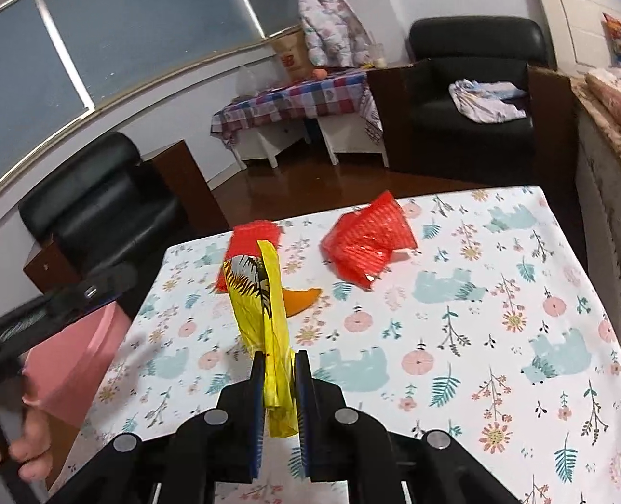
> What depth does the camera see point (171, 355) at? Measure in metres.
approximately 0.264 m
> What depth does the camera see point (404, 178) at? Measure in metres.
approximately 1.382 m
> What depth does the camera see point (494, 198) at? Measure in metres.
approximately 0.287 m
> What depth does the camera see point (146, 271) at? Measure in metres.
approximately 1.139 m
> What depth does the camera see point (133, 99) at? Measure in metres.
approximately 1.469 m
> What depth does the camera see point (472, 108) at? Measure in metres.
approximately 0.953 m
